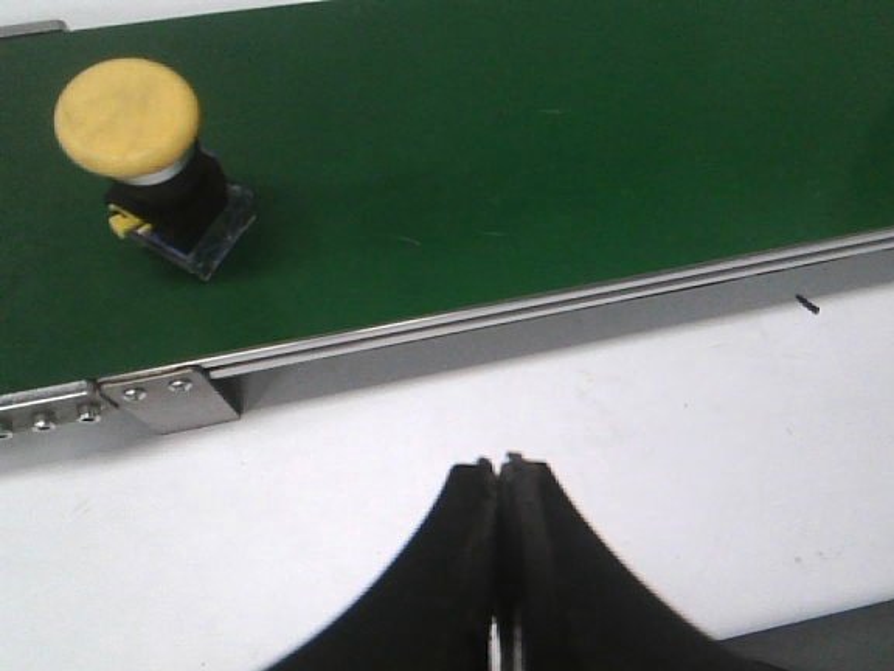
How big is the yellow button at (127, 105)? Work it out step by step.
Physical span ≈ 3.5 cm
Opposite edges: (127, 58), (127, 177)
Span in pixels = 177 - 58 = 119 px
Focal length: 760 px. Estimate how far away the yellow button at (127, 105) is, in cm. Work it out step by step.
Distance from the camera = focal length * physical span / span in pixels = 760 * 3.5 / 119 = 22.4 cm
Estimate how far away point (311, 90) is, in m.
0.310
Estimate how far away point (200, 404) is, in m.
0.301
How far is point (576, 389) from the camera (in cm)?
35.2
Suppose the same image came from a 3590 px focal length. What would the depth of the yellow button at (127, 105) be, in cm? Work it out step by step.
Distance from the camera = focal length * physical span / span in pixels = 3590 * 3.5 / 119 = 105.6 cm
